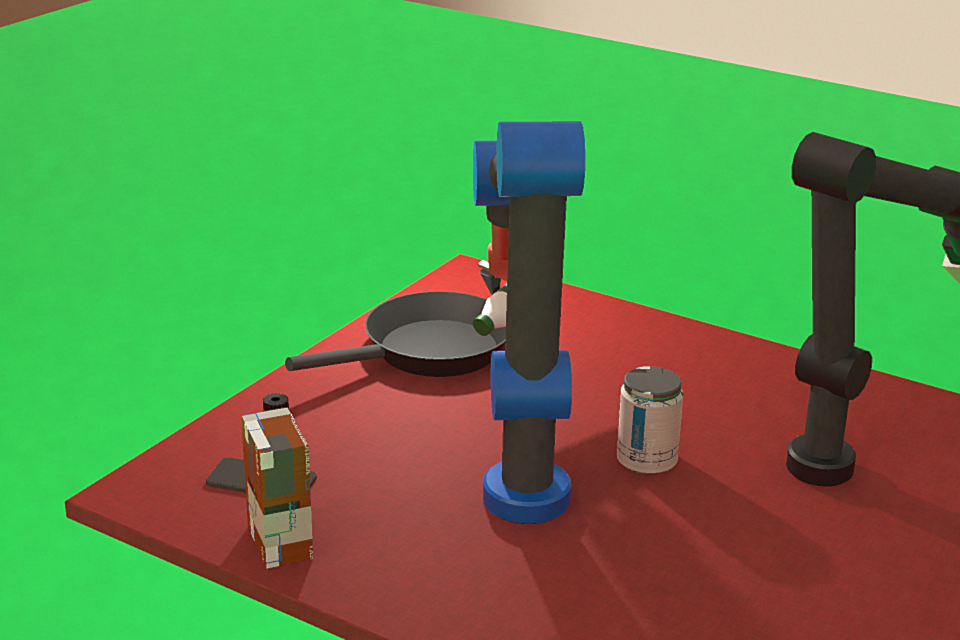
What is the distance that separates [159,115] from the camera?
239.11 inches

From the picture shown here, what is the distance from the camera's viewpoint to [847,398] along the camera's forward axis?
2.090 meters

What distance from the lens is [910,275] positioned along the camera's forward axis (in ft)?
15.919

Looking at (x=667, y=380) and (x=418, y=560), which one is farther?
(x=667, y=380)

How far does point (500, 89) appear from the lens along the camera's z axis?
6425 mm

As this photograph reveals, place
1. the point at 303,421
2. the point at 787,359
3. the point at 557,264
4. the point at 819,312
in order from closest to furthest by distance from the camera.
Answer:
the point at 557,264, the point at 819,312, the point at 303,421, the point at 787,359

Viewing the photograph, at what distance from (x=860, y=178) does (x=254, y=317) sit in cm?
285.4

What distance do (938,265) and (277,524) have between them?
11.383 feet

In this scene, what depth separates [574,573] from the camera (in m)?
1.964

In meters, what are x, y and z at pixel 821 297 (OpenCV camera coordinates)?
(0.448, -0.030, 2.024)

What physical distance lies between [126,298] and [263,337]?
0.501 metres

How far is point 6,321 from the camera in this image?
447.4cm

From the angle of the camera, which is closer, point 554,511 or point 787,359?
point 554,511

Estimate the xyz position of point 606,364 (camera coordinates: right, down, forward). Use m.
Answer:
(0.202, 0.071, 2.463)

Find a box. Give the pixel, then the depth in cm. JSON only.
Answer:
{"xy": [277, 487], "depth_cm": 191.5}

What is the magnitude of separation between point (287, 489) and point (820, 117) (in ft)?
15.282

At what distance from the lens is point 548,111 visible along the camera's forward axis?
20.302 ft

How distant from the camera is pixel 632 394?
6.989 feet

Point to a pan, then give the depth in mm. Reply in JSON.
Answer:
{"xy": [420, 336], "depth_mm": 2530}
